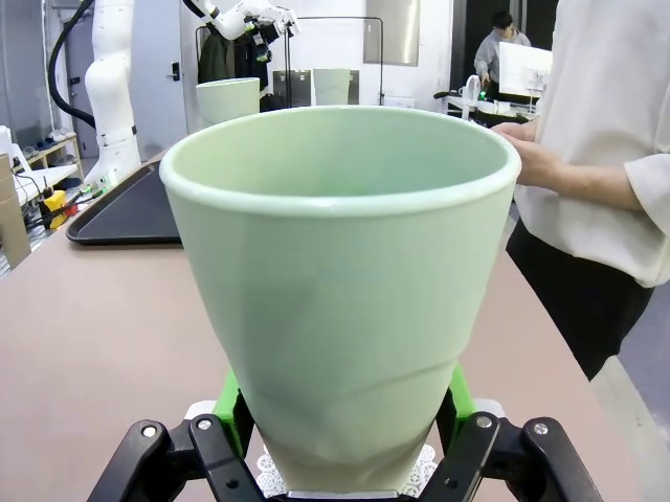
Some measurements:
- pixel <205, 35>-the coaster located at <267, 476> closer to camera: coaster located at <267, 476>
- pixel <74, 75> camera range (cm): 388
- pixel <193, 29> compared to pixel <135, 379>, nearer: pixel <135, 379>
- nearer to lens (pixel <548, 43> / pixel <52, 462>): pixel <52, 462>
